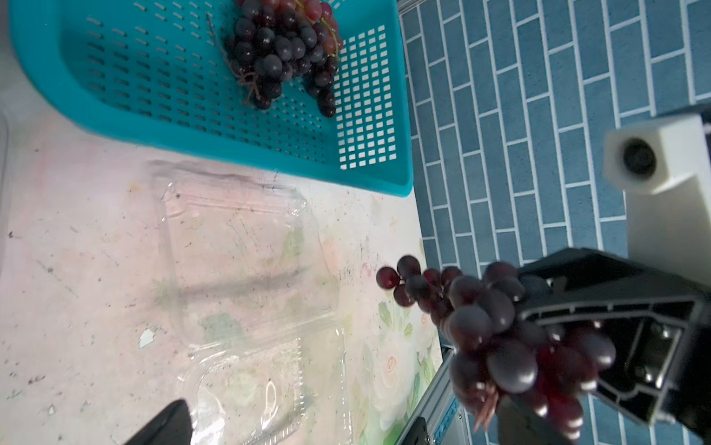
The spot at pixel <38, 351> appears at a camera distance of 0.180 meters.
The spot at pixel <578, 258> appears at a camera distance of 0.190 meters.
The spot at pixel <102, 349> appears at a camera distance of 0.205 meters.
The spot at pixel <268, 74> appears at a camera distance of 0.299 meters.
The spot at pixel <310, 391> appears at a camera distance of 0.357 meters.
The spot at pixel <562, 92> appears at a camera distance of 0.561 meters.
